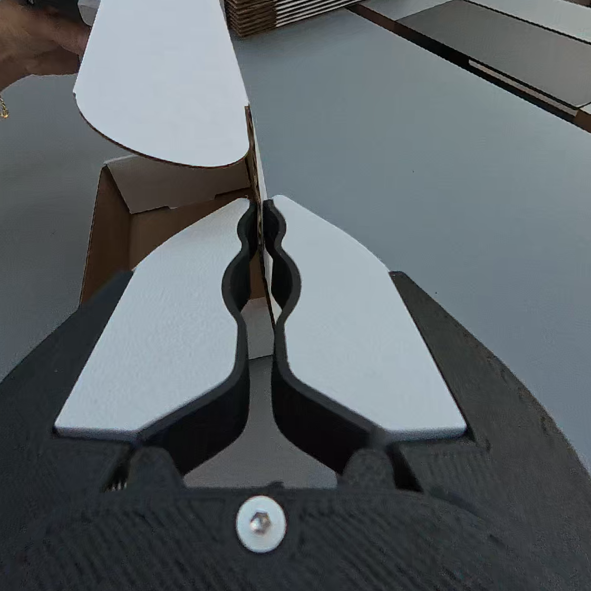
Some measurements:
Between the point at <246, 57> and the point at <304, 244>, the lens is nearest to the point at <304, 244>.
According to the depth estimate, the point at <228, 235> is 10.5 cm from the camera.
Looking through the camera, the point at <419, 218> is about 29.9 cm away.
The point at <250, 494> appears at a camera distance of 5.7 cm.
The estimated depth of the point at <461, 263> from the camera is 27.4 cm.
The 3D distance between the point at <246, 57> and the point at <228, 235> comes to 47.0 cm.
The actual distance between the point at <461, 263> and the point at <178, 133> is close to 21.5 cm.
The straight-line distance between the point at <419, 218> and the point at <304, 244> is 21.6 cm.
